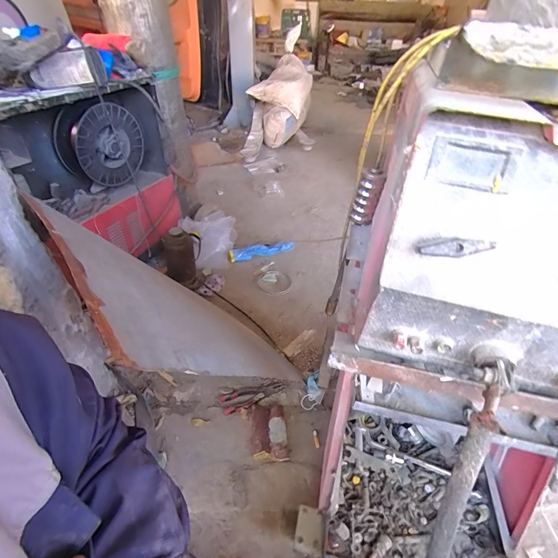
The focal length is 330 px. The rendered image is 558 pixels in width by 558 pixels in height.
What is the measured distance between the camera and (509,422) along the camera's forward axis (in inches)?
22.41

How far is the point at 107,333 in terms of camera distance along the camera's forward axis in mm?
448

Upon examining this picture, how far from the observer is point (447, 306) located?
34.2 centimetres

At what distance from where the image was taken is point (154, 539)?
296 millimetres

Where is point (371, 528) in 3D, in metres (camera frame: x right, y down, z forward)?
(0.185, 0.501, 0.665)

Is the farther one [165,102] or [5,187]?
[165,102]

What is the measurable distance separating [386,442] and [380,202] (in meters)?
0.565

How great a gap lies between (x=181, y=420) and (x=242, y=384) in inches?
8.09

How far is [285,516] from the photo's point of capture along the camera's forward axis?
77.6 cm

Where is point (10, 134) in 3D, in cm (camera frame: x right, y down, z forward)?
(-71.6, -38.4, 88.4)

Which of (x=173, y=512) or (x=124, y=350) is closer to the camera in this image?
(x=173, y=512)

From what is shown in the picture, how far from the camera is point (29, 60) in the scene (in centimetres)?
89.1

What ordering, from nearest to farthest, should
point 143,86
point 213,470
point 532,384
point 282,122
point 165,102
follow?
point 532,384 → point 213,470 → point 143,86 → point 165,102 → point 282,122

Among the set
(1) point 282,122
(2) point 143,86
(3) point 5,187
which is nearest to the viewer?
(3) point 5,187

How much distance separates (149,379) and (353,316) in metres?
0.837

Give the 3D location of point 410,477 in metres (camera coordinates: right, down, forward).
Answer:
(0.294, 0.445, 0.743)

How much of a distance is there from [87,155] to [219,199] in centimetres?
94.1

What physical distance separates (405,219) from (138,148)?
119.6 cm

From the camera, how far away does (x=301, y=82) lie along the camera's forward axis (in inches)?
100.17

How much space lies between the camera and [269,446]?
87.0cm

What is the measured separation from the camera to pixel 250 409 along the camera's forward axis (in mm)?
964

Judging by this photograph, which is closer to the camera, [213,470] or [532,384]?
[532,384]

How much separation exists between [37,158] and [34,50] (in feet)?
1.026
